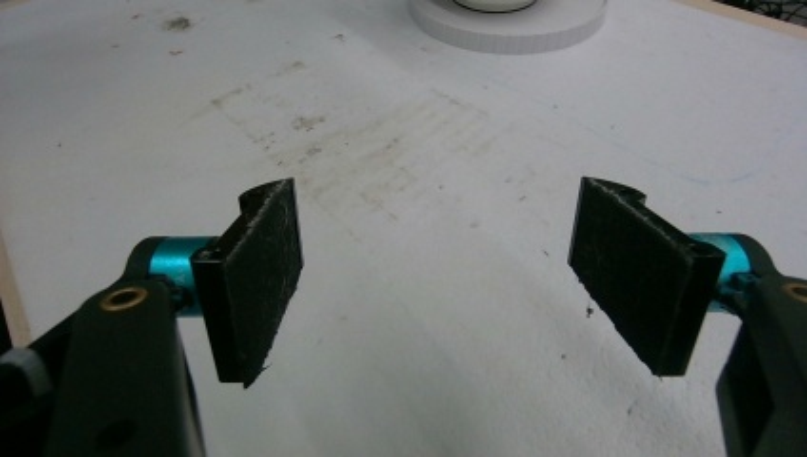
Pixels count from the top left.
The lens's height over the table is 16.2 centimetres.
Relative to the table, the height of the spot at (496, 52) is 0.0 centimetres.
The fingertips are 7.1 centimetres off the table.
